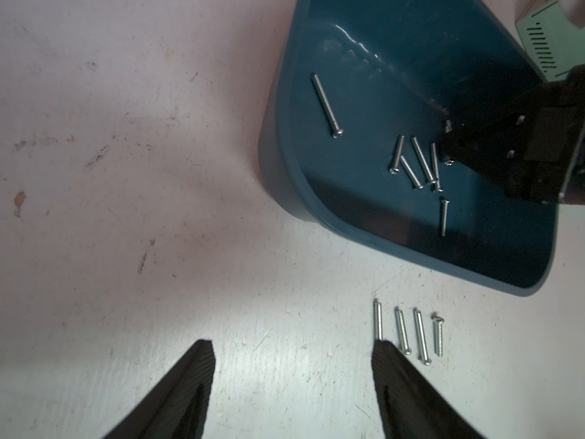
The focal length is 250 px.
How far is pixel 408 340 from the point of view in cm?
21.3

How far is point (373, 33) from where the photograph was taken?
183 mm

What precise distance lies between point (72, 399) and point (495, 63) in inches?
13.05

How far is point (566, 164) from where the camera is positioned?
0.152m

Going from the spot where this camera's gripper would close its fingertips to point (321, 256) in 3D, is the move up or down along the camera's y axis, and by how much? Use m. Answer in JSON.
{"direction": "up", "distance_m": 0.025}

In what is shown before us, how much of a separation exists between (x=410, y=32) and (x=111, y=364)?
10.66 inches

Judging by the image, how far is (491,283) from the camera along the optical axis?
0.149 metres

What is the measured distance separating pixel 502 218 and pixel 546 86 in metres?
0.105

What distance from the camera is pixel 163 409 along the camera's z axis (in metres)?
0.063

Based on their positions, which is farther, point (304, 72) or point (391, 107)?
point (391, 107)

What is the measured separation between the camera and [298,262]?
16.9 cm

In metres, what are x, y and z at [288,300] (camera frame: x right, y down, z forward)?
(-0.003, 0.051, 0.165)

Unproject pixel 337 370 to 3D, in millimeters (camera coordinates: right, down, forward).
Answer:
(32, 103, 180)

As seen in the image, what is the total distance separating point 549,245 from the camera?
0.195 meters

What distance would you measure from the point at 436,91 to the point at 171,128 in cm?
22.4

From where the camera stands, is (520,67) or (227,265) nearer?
(227,265)

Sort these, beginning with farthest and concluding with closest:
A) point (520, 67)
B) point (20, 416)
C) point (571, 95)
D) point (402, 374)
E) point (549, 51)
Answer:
point (549, 51) → point (520, 67) → point (571, 95) → point (20, 416) → point (402, 374)

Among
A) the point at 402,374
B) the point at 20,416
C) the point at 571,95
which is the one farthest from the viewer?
the point at 571,95

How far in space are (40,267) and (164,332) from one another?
0.063 metres

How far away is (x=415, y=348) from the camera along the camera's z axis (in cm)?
21.6

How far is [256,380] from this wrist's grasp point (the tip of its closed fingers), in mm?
77

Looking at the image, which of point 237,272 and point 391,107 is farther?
point 391,107

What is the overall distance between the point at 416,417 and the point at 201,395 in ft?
0.223

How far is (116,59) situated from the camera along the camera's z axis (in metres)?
0.126

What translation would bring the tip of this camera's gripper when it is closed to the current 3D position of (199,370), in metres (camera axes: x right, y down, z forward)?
(-0.031, -0.001, -0.012)

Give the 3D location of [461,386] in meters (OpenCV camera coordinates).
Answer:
(0.163, 0.152, 0.241)

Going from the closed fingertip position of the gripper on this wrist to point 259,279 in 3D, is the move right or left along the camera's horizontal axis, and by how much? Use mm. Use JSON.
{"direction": "left", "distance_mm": 21}
